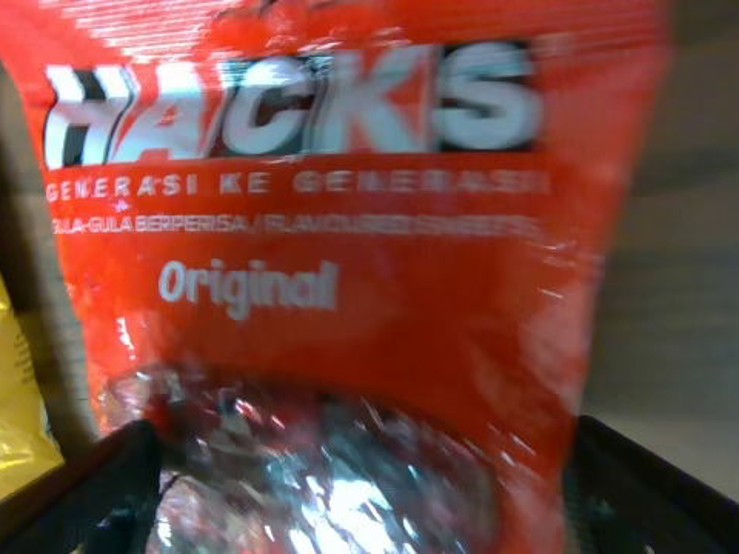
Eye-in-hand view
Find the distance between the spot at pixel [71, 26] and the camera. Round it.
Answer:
approx. 8 cm
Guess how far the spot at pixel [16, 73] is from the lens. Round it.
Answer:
approx. 9 cm
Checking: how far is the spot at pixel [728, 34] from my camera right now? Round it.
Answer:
approx. 8 cm
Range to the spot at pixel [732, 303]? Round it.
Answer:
approx. 10 cm
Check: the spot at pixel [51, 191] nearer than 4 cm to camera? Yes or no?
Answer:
no
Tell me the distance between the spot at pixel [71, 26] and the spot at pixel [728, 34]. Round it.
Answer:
approx. 11 cm
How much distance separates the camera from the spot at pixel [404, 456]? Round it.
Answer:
approx. 8 cm
